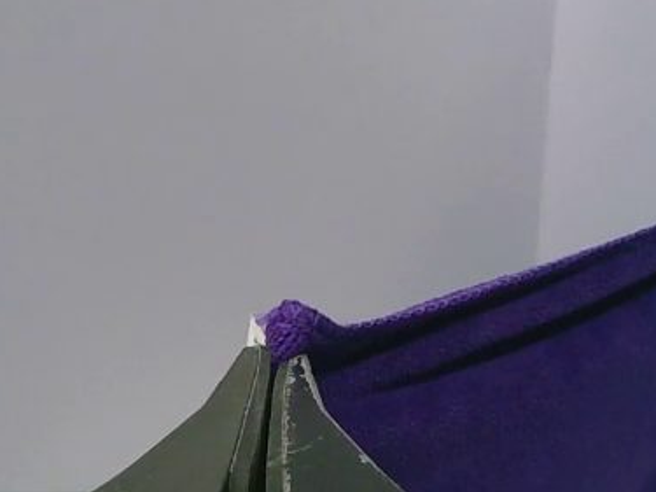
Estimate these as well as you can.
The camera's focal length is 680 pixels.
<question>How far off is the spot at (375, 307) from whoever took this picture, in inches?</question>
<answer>Looks like 36.7 in.</answer>
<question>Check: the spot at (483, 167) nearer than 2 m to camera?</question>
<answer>yep</answer>
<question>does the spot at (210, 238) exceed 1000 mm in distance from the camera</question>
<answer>nope</answer>
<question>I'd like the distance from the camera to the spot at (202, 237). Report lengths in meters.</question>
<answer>It's about 0.751 m away.</answer>
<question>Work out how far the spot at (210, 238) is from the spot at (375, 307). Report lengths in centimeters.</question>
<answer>Estimated: 27.7 cm.</answer>
